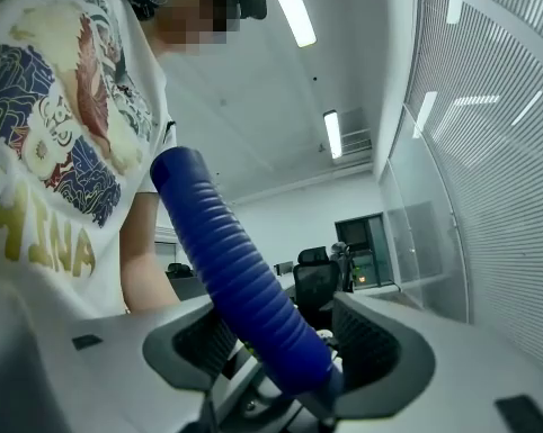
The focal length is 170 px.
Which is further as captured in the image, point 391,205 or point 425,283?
point 391,205

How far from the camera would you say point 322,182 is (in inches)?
178.11

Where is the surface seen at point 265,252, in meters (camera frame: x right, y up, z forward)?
(-0.187, -1.062, 4.922)

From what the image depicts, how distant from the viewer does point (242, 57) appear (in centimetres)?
188.6

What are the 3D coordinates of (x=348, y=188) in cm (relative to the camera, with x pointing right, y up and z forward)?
(206.1, 74.8, 419.7)

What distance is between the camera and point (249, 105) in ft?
9.01

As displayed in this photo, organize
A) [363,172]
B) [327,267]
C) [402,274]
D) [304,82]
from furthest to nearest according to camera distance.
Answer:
[363,172] > [402,274] > [304,82] > [327,267]

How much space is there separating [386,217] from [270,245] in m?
3.20

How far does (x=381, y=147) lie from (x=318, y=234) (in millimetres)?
2614

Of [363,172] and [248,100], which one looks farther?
[363,172]

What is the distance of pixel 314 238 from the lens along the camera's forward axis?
14.471 feet

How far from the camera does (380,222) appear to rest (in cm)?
385.4

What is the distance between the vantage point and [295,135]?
11.968 feet

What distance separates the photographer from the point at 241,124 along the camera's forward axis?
3163 mm

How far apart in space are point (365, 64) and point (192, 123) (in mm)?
3251

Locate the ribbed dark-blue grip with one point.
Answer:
(248, 283)

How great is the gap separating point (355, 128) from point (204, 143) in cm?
362.4

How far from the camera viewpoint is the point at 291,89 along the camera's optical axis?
98.43 inches
